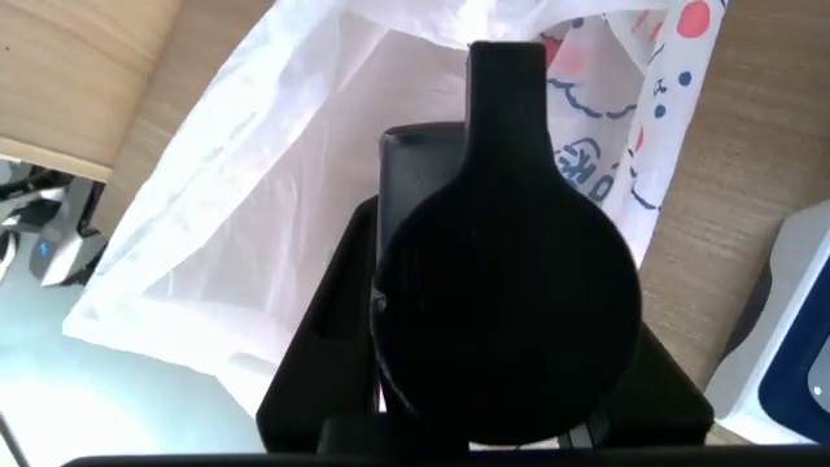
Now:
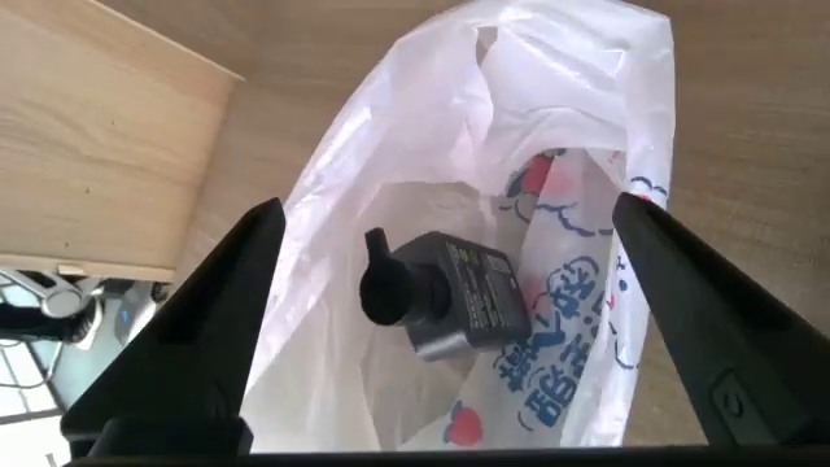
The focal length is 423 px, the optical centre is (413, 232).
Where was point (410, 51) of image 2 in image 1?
out of view
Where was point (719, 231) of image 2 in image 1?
[729, 115]
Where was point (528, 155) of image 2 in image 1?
[542, 20]
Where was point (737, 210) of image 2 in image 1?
[750, 94]
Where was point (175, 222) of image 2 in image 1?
[118, 111]
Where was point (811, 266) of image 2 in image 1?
[819, 148]
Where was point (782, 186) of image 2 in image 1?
[800, 69]
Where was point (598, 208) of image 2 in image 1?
[608, 88]
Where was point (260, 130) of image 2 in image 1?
[226, 13]
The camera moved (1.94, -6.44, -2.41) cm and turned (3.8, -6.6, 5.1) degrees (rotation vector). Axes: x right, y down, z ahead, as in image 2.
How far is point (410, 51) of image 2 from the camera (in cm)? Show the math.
Same point in image 1: out of view, so can't triangulate
Estimated depth ≈ 16.5 cm
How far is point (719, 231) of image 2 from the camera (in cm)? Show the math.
Same point in image 1: (729, 115)
Lens distortion: small
Without the rotation = (729, 115) rotated by (-3.8, 6.6, -5.1) degrees = (793, 103)
Shift in y = 103 - 231 = -128 px
Pixels from centre = 103 - 232 = -129 px
Depth = (focal length * move down - pixels from centre * move ahead) / shift = (423 * (-6.44) - (-129) * (-2.41)) / (-128) = (-2724.12 - 310.89) / (-128) = -3035.01 / (-128) = 23.7 cm
